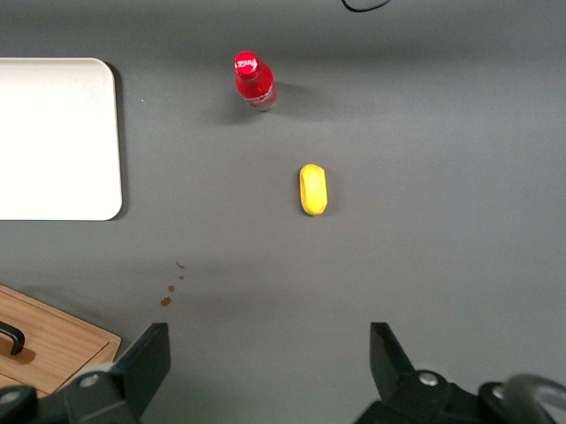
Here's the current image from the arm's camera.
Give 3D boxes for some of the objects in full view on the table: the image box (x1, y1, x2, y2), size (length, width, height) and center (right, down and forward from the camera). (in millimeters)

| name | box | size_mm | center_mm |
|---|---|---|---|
| red bottle | [234, 51, 277, 111] | [45, 44, 177] | [-33, -169, 472] |

